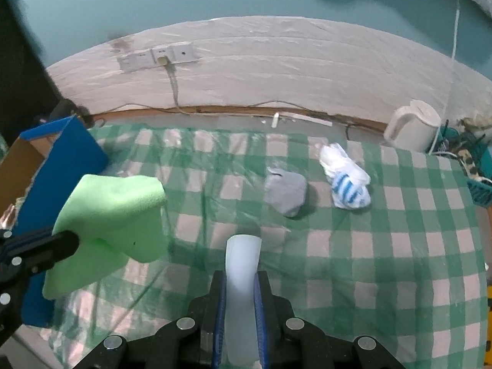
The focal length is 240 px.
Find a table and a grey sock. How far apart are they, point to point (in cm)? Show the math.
Table: at (382, 262), depth: about 25.6 cm
Grey sock: at (286, 193), depth: about 26.1 cm
Offset in the image plane: about 15.3 cm
Depth offset = 26.1 - 25.6 = 0.5 cm
Distance = sqrt(offset in the image plane^2 + depth offset^2) = sqrt(15.3^2 + 0.5^2) = 15.3 cm
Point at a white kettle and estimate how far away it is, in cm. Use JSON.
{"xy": [415, 126], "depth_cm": 53.3}
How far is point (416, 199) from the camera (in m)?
0.276
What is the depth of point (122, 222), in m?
0.136
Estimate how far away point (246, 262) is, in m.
0.121
